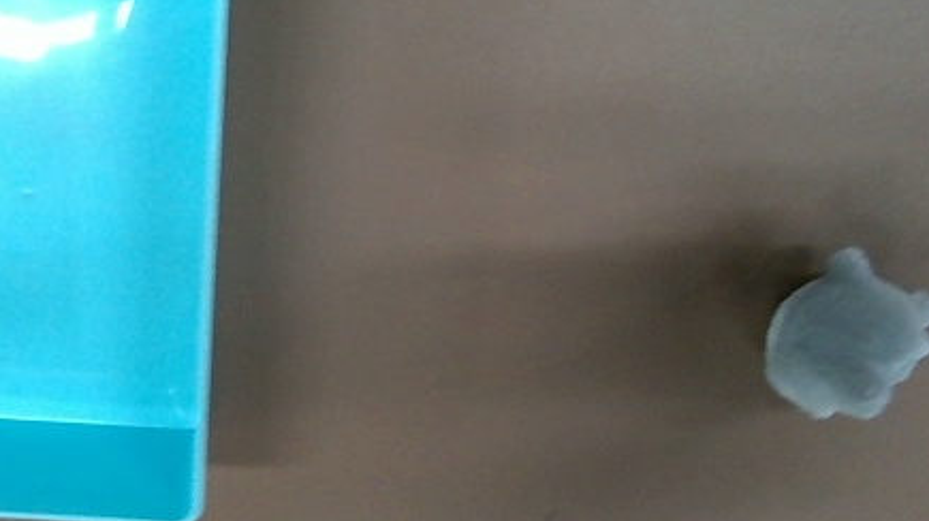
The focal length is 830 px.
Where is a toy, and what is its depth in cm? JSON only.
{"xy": [855, 338], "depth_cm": 49.1}
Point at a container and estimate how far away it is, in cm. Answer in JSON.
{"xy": [22, 227], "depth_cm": 50.5}
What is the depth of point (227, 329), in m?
0.532
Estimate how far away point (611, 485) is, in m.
0.582
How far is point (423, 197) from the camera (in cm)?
51.7
